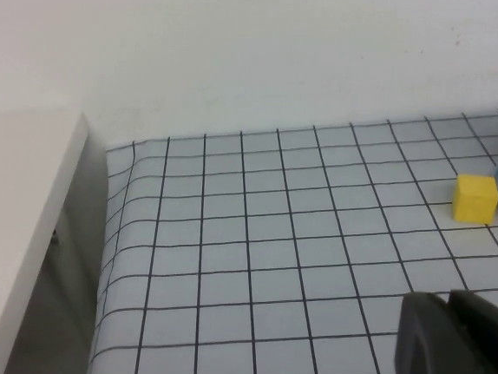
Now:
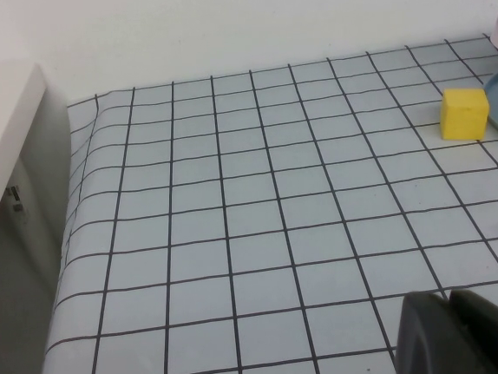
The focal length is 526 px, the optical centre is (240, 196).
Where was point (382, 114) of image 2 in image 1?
[399, 188]
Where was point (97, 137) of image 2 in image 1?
[134, 184]
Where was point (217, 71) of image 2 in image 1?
[246, 128]
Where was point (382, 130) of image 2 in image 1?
[398, 205]
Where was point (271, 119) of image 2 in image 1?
[295, 183]
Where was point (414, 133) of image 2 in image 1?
[427, 211]
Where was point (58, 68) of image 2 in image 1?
[101, 116]
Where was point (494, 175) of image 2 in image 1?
out of view
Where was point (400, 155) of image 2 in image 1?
[413, 233]
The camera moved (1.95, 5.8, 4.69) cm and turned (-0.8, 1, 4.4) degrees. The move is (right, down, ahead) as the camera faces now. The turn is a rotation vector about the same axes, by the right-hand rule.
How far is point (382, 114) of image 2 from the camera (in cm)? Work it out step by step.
Same point in image 1: (399, 188)
Lens distortion: small
With the camera's turn undone = (399, 188) rotated by (0.8, -1, -4.4) degrees = (388, 169)
Disparity in y = 169 − 114 = 55 px
Pixels from centre = 169 − 196 = -27 px
Depth = (focal length × move down − pixels from centre × move ahead) ÷ disparity = (526 × 5.8 − (-27) × 4.69) ÷ 55 = (3050.8 − (-126.63)) ÷ 55 = 3177.43 ÷ 55 = 57.8 cm
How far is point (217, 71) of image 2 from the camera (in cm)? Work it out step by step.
Same point in image 1: (246, 128)
Lens distortion: small
With the camera's turn undone = (246, 128) rotated by (0.8, -1, -4.4) degrees = (231, 121)
Disparity in y = 121 − 71 = 50 px
Pixels from centre = 121 − 196 = -75 px
Depth = (focal length × move down − pixels from centre × move ahead) ÷ disparity = (526 × 5.8 − (-75) × 4.69) ÷ 50 = (3050.8 − (-351.75)) ÷ 50 = 3402.55 ÷ 50 = 68.1 cm
